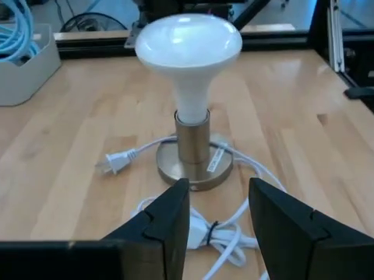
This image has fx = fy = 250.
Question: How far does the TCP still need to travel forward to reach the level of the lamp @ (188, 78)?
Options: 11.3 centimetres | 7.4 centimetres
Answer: 11.3 centimetres

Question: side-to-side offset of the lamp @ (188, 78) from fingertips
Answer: left: 1.5 centimetres

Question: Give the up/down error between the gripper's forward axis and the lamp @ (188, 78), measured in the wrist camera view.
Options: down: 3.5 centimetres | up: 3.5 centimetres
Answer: up: 3.5 centimetres

